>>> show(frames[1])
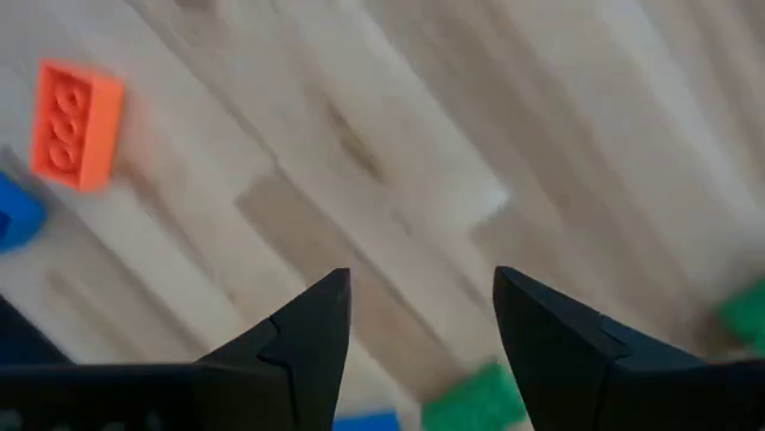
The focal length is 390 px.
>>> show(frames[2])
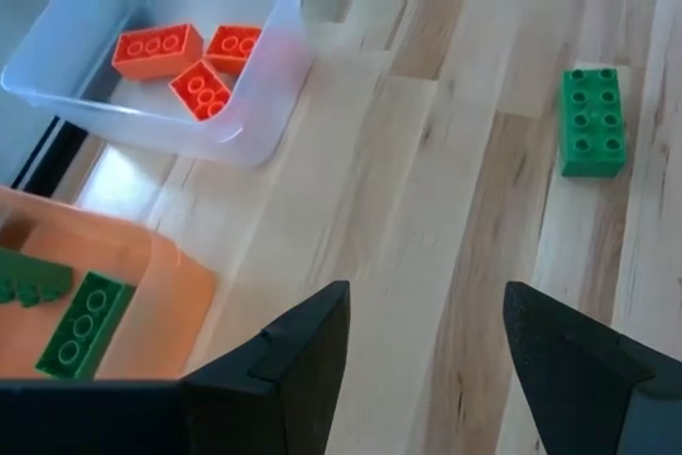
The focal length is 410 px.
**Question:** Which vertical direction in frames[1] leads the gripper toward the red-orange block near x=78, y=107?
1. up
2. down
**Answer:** 1. up

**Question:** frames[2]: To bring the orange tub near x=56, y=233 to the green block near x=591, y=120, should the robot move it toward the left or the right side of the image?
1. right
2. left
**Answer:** 1. right

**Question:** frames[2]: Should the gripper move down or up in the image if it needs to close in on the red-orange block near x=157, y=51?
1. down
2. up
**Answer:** 2. up

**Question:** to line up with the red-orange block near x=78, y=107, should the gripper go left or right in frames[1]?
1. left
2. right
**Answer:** 1. left

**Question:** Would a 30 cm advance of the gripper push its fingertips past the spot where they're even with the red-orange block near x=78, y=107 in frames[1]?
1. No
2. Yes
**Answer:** 2. Yes

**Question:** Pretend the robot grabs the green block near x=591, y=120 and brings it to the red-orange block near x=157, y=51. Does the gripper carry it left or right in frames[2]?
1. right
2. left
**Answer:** 2. left

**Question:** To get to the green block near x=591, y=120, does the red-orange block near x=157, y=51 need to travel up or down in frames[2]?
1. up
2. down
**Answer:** 2. down

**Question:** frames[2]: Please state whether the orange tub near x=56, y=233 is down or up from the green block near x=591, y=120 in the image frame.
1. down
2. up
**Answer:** 1. down

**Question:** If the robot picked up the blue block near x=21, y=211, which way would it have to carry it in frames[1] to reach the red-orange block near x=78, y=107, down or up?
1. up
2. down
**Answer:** 1. up

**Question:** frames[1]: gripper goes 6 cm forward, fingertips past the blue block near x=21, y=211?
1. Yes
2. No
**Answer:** 2. No

